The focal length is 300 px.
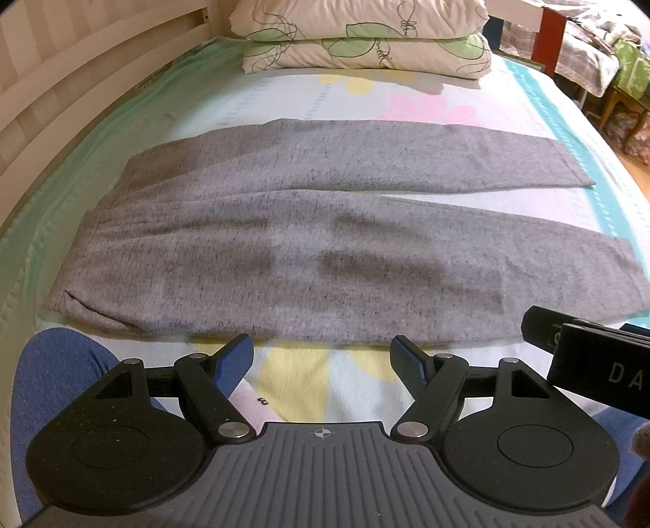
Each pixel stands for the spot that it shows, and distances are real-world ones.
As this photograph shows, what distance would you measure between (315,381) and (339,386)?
0.070 ft

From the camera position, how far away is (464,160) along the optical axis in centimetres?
39.5

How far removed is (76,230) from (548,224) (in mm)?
726

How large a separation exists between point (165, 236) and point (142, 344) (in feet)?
0.43

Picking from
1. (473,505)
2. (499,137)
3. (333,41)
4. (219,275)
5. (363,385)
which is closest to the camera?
(473,505)

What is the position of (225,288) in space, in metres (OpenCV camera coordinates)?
(-0.090, 0.015, 0.297)

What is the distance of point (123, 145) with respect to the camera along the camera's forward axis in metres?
0.52

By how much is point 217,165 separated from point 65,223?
0.32 meters

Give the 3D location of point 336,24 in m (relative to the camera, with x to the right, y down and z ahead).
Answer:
(0.050, -0.568, 0.511)

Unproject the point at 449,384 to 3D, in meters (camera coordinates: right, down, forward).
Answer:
(0.039, 0.032, 0.077)

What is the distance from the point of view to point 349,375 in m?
0.25

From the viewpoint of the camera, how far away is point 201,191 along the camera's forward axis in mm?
369

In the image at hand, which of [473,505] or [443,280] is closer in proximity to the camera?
[473,505]

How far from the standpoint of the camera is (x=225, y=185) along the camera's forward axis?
372 mm

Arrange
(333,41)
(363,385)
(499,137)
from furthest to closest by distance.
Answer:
1. (333,41)
2. (499,137)
3. (363,385)

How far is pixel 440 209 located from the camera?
33.8 cm

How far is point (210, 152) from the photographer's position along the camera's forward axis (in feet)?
1.37

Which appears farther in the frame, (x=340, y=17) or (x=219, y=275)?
(x=340, y=17)

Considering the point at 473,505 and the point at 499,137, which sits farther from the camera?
the point at 499,137

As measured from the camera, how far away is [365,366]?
0.826 ft

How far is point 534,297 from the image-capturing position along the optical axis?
0.27 meters

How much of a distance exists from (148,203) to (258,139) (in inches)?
7.49

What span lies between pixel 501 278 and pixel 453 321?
84mm
